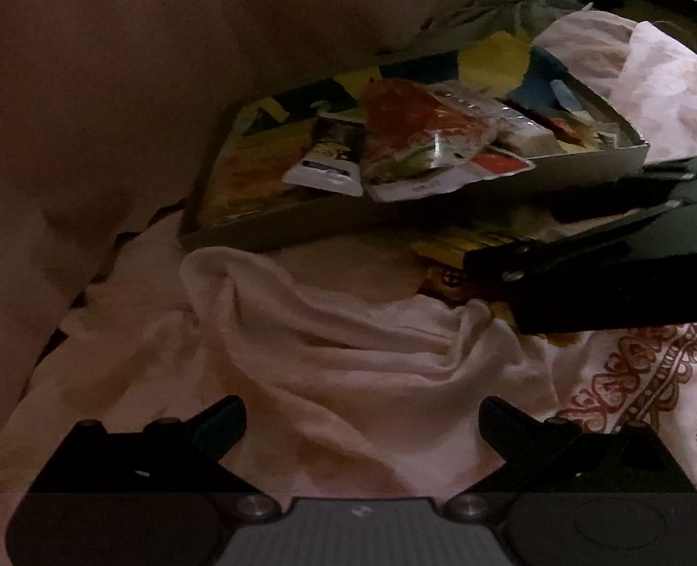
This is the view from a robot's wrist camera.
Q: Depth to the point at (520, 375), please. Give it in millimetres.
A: Around 149 mm
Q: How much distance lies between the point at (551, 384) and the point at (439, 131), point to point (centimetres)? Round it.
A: Around 17 cm
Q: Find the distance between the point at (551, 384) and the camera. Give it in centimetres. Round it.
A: Around 14 cm
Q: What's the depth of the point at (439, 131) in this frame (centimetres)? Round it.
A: Around 22 cm
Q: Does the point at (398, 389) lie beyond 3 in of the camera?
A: Yes
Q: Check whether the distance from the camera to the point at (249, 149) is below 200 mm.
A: No
